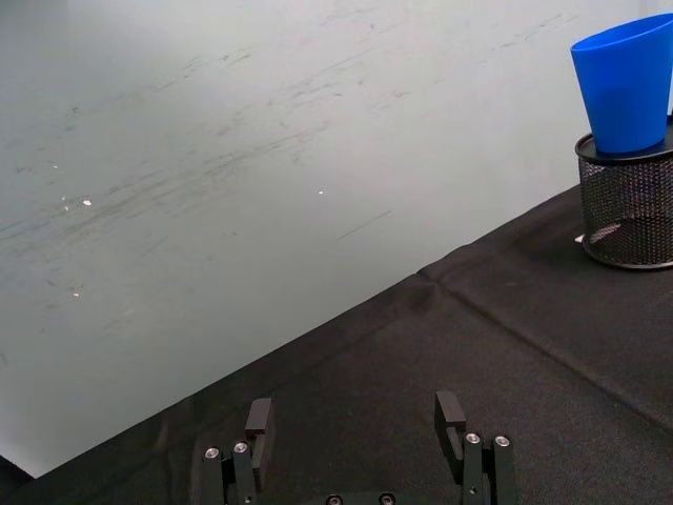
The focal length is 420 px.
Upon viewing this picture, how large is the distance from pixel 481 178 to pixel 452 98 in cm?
16.7

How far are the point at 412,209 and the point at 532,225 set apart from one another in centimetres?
34.4

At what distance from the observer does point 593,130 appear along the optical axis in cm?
31.8

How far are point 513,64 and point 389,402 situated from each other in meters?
0.695

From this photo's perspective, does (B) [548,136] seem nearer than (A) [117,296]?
No

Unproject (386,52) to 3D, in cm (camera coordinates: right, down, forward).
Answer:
(7.9, -31.4, 66.9)

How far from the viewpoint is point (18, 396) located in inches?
24.81

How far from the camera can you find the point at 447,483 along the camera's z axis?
0.794 feet

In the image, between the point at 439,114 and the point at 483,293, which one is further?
the point at 439,114

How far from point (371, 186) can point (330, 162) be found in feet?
0.289

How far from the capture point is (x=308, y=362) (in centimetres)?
38.7

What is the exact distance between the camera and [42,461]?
0.674m

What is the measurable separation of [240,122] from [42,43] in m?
0.258

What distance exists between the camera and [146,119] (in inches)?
22.86

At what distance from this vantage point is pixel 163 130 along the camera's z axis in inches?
23.34

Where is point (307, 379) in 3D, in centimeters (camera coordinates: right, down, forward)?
(-2.7, 11.8, 36.7)

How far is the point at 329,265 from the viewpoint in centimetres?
74.8

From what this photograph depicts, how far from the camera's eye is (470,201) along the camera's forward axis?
0.813 meters

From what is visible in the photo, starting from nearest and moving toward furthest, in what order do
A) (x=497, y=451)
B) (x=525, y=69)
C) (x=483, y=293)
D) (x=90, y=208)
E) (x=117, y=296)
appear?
(x=497, y=451)
(x=483, y=293)
(x=90, y=208)
(x=117, y=296)
(x=525, y=69)

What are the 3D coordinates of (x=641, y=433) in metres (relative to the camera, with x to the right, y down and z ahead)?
(0.167, 0.104, 0.226)

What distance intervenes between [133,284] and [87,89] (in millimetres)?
284

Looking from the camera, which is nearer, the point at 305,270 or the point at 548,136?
the point at 305,270

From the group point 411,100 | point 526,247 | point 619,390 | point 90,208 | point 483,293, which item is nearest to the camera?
point 619,390
